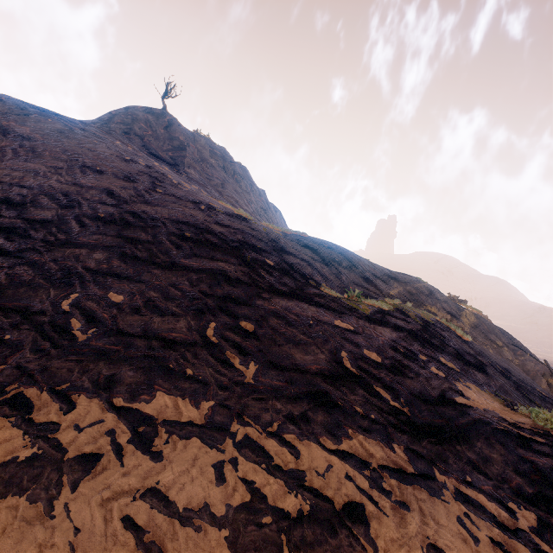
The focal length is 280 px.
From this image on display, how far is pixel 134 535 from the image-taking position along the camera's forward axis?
2.43 metres

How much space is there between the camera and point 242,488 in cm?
305

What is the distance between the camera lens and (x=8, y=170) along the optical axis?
10977 mm

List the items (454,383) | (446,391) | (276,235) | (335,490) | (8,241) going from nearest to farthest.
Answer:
(335,490), (446,391), (454,383), (8,241), (276,235)

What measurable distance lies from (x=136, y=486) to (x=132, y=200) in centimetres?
1072

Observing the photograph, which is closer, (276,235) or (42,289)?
(42,289)

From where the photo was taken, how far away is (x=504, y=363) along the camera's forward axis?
11.5m

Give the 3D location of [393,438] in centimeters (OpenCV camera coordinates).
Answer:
(187, 258, 441)

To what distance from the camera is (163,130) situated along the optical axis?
27.1 m

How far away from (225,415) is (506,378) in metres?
9.77

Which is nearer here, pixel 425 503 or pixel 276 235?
pixel 425 503

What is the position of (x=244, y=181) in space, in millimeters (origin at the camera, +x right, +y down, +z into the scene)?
(-3835, -11611, 33625)

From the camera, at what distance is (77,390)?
386 centimetres

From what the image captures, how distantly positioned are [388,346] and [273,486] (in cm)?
486

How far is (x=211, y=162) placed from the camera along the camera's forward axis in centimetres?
2933

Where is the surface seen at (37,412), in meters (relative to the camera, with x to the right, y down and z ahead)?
(-2.96, 1.68, 3.42)

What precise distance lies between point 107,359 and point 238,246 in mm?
6091

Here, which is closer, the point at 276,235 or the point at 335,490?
the point at 335,490

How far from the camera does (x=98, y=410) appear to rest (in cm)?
363

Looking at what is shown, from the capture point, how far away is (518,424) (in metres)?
5.29

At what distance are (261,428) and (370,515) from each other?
5.28 feet

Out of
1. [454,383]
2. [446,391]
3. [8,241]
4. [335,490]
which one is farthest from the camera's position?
[8,241]

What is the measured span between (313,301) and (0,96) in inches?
894
